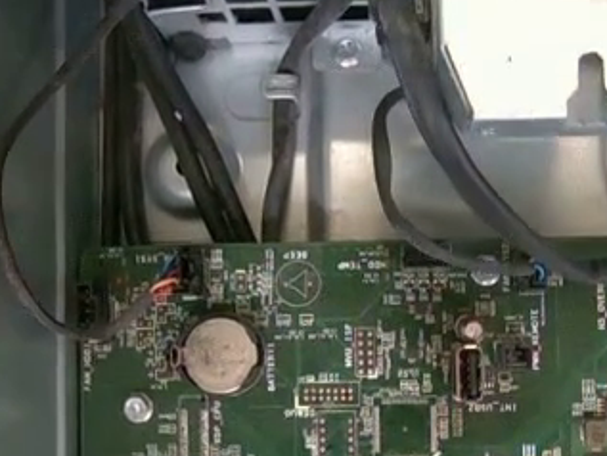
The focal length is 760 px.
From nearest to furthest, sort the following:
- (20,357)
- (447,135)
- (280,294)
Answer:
(447,135), (20,357), (280,294)

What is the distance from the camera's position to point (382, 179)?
0.216 m

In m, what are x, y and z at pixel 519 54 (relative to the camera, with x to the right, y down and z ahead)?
(0.035, -0.028, 0.124)

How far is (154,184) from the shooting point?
23.1 centimetres

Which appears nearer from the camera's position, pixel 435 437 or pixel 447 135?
pixel 447 135

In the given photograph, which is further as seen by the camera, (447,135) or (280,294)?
(280,294)

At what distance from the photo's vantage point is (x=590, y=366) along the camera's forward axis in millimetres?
194

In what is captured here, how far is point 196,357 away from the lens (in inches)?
7.90

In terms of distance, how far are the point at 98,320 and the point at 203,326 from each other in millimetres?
30

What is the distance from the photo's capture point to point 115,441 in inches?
8.11

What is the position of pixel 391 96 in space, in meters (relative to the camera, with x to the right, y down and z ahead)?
(0.025, -0.037, 0.220)

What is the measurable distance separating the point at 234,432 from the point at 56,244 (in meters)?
0.068

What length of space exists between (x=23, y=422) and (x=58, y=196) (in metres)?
0.060

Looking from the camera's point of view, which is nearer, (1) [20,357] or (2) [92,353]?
(1) [20,357]

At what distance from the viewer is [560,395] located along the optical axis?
19.4 centimetres

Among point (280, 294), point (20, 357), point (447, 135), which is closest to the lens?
point (447, 135)

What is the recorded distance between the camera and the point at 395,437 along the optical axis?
0.647ft

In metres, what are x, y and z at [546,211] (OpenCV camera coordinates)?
(0.070, -0.005, 0.214)

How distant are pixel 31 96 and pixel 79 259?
44 millimetres

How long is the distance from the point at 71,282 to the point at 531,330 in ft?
0.406

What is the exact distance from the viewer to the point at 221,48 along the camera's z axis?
0.236m

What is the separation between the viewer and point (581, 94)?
12.5 centimetres

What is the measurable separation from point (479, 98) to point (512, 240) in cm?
4.6
